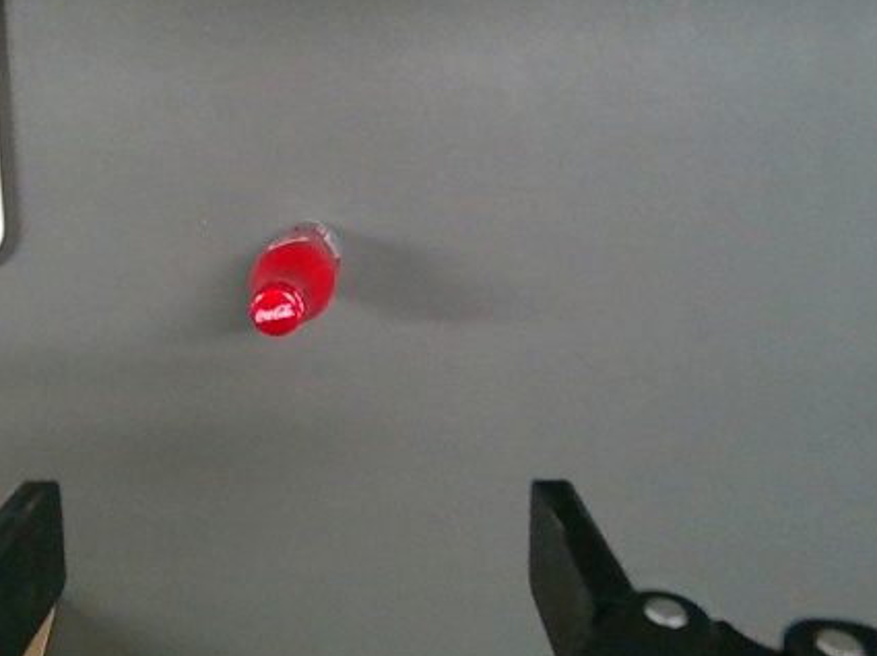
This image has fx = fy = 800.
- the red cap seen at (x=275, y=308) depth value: 42 cm
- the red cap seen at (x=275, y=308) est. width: 3 cm
